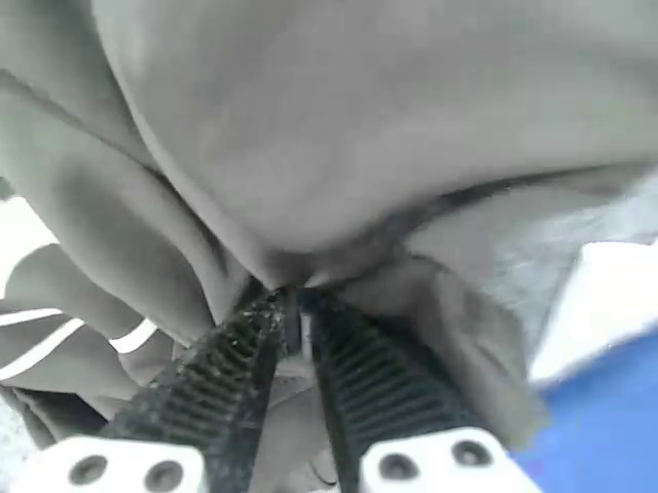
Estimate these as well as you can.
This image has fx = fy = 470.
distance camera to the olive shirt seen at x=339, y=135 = 4.4 inches
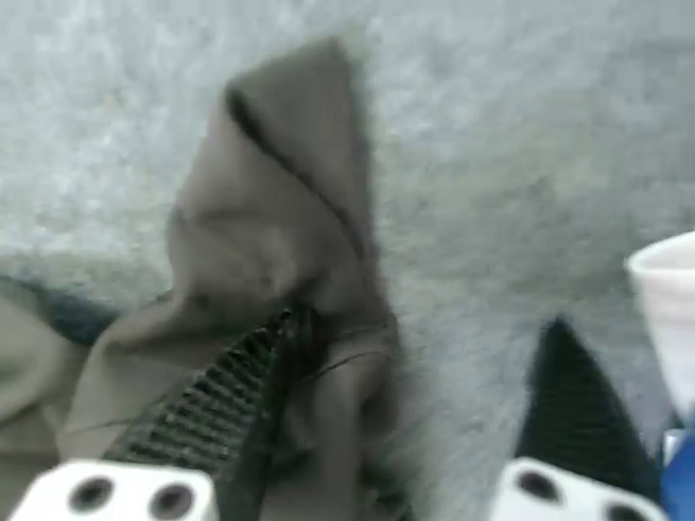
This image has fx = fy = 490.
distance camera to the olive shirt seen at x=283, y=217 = 4.2 inches
